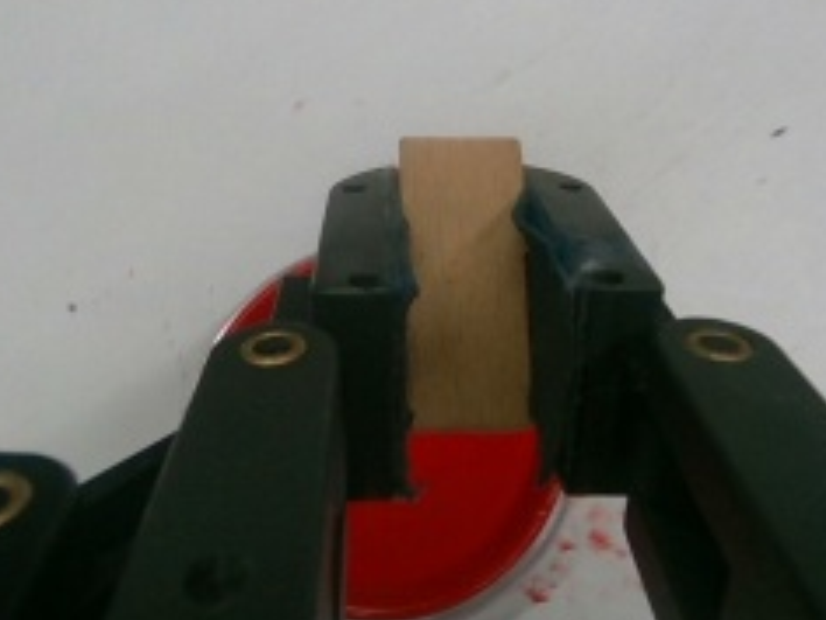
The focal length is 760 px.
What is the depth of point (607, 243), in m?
0.09
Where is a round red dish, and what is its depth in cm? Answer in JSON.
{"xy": [435, 544], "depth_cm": 14.6}
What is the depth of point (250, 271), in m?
0.18
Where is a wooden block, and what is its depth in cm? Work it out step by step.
Position in the image: (460, 169)
Opposite edges: (460, 140), (468, 427)
Size in the image = sqrt((468 - 460)^2 + (427 - 140)^2) = 287 px
True size ≈ 3.9 cm
Distance from the camera = focal length * true size / size in the image = 760 * 3.9 / 287 = 10.3 cm
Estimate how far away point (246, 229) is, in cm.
18.7
